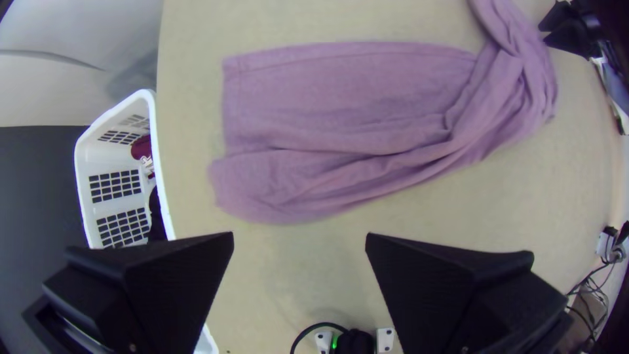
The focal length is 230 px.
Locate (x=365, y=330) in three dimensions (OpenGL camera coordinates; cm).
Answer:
(9.6, -21.3, -26.1)

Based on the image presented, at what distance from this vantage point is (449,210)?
0.725ft

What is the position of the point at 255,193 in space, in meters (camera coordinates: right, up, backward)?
(-0.052, -0.014, -0.274)

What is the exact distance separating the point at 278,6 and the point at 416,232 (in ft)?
1.114

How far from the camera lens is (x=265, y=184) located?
0.270 m

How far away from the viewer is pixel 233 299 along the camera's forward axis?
1.000ft

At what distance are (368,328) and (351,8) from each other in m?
0.430

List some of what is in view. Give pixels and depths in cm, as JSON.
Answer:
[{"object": "white basket", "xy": [152, 124], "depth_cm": 30.9}]

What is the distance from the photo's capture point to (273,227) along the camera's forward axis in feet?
0.898

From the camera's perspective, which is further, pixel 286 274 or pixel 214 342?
pixel 214 342

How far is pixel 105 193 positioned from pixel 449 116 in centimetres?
79.8

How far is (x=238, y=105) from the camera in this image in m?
0.267

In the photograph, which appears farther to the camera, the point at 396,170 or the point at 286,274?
the point at 286,274

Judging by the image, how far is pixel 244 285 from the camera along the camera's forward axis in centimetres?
29.6

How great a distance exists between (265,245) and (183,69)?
28.6 cm

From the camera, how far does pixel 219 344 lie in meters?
0.332

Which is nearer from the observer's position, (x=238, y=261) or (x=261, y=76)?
(x=261, y=76)

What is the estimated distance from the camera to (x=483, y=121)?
0.198 m
